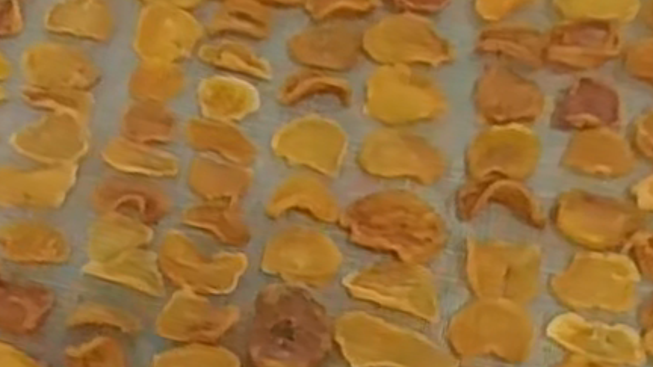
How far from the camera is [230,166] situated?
1.265ft

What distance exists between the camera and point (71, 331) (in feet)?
1.14

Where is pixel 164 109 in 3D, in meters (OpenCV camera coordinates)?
(-0.066, -0.030, 0.400)

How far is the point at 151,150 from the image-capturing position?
0.39 metres

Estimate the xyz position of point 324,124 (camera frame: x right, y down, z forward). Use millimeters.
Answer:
(-1, -23, 394)

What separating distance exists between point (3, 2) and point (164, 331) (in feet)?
0.58

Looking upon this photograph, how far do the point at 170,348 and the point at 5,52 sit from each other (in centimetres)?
15.7

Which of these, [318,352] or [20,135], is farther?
[20,135]

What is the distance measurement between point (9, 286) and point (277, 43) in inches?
5.77

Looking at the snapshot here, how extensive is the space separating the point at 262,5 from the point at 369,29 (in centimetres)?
4.7

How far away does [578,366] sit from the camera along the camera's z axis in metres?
0.34

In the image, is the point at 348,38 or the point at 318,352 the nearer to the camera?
the point at 318,352

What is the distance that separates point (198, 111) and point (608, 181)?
0.531 ft

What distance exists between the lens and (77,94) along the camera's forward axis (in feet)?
1.33

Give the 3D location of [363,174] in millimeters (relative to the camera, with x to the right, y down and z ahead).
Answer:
(14, -3, 383)

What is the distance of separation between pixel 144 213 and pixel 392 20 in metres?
0.13

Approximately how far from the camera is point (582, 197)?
0.37 meters

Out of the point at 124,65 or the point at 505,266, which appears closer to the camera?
the point at 505,266

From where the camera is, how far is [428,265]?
360 mm

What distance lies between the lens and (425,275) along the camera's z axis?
35.8cm

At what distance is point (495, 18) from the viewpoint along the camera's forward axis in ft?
1.33
